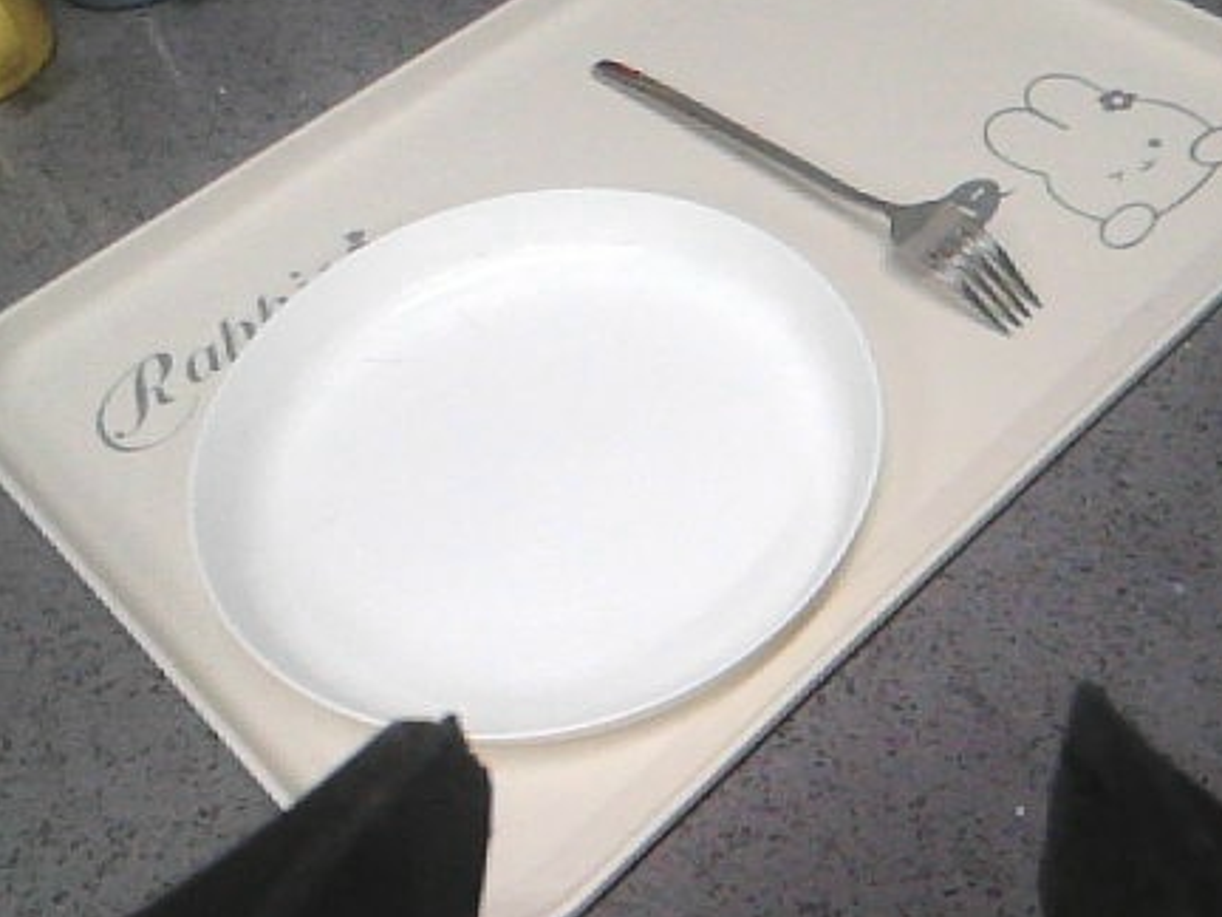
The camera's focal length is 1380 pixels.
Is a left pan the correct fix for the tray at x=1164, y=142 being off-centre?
No.
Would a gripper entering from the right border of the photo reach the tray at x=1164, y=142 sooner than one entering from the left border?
Yes.
